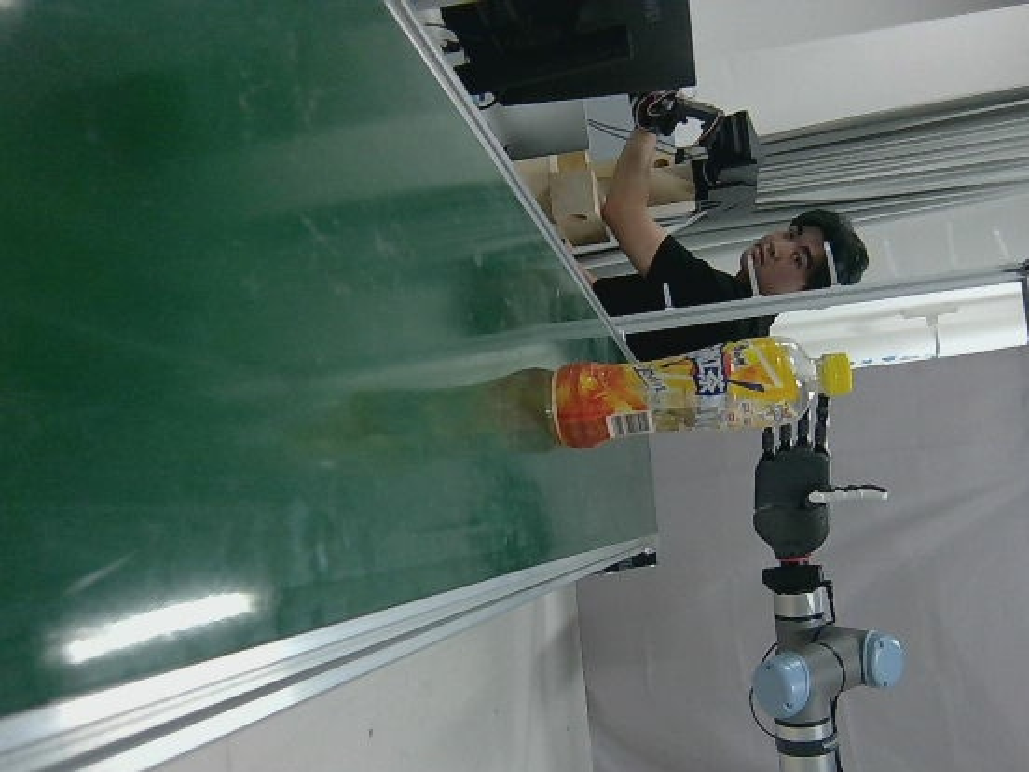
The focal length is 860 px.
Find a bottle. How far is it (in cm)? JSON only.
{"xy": [752, 383], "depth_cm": 66.1}
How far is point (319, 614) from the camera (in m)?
0.247
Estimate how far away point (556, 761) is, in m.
1.364
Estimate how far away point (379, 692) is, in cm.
76.3
